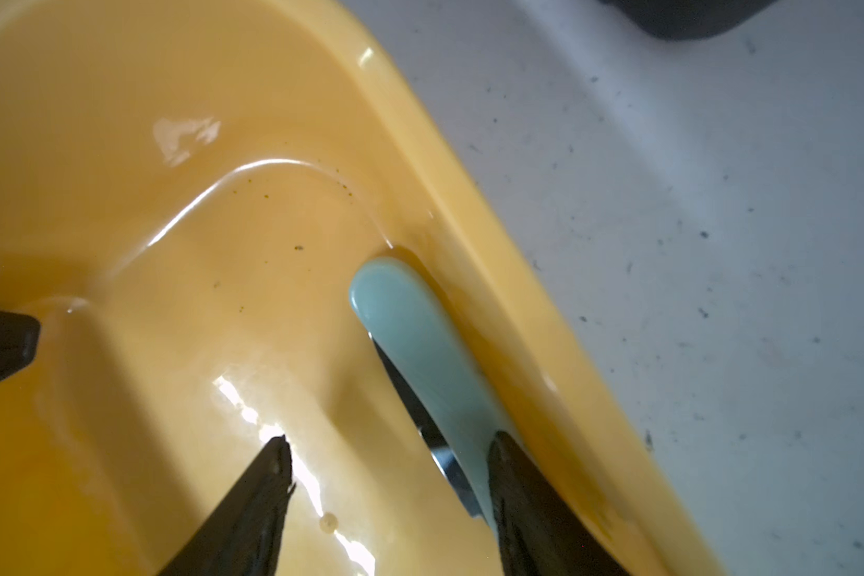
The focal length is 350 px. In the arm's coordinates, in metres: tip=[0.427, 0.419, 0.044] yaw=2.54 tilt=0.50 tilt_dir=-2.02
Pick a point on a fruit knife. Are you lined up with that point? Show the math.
Fruit knife: pixel (422, 350)
Where the gripper would land: (390, 428)
Error right in the image: about 0.010 m
Error up in the image: about 0.026 m
Image right, in the arm's axes = (cos(yaw), sin(yaw)) = (cos(2.54), sin(2.54)) = (-0.824, 0.566)
Image up, in the arm's axes = (-sin(yaw), cos(yaw)) = (-0.566, -0.824)
Move = error right * image right + error up * image up = 0.010 * (-0.824, 0.566) + 0.026 * (-0.566, -0.824) = (-0.023, -0.016) m
New position = tip + move = (0.427, 0.419) + (-0.023, -0.016) = (0.404, 0.403) m
Length of the move = sqrt((-0.023)^2 + (-0.016)^2) = 0.028 m
Lined up (within 0.02 m)? 0.028 >= 0.02, so no
